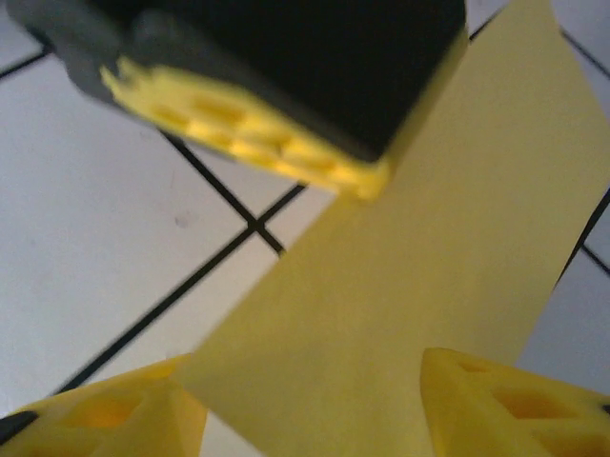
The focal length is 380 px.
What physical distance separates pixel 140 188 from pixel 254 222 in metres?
0.041

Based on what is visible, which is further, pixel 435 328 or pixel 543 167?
pixel 543 167

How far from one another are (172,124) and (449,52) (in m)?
0.050

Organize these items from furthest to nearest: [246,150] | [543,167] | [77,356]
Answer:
[543,167], [77,356], [246,150]

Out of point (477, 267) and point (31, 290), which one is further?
point (477, 267)

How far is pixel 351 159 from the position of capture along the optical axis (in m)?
0.057

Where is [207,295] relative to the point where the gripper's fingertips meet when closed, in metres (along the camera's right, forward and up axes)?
(-0.034, 0.032, 0.013)

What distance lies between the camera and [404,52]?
2.21 inches

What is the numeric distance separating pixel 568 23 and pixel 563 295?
156 millimetres

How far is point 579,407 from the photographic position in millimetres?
62

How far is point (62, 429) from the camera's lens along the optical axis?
0.198ft

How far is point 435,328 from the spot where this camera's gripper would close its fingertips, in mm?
54

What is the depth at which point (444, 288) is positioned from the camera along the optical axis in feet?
0.434

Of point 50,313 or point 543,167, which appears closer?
point 50,313

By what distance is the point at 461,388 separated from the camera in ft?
0.226

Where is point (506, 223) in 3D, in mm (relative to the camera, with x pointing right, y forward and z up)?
(81, 150, 4)

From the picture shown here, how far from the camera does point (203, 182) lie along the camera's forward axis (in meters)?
0.136

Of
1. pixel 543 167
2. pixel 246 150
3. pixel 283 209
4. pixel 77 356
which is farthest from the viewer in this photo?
pixel 543 167

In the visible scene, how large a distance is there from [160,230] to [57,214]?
0.108ft

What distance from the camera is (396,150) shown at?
0.206 feet

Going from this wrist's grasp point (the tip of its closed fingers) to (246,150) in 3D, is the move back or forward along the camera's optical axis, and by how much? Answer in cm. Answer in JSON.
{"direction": "back", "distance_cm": 2.1}

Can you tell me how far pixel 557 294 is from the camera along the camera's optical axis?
15.4 centimetres

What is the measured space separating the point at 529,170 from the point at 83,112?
0.585ft

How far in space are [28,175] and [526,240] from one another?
187 mm

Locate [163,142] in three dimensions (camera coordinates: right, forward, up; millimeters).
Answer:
(-52, 137, 33)

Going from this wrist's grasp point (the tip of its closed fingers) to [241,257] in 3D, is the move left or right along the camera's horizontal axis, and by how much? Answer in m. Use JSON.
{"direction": "left", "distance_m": 0.024}

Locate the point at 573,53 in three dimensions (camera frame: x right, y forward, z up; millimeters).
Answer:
(144, 200, 96)
